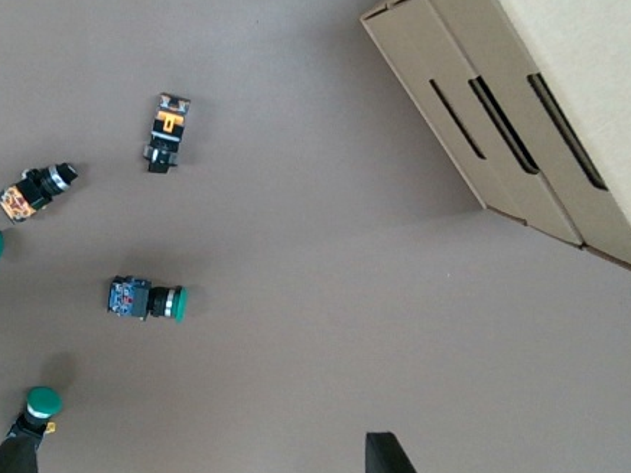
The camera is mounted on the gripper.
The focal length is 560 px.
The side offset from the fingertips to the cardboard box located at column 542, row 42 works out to 183 mm right.
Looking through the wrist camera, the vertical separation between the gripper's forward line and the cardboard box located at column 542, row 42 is 153 mm up.
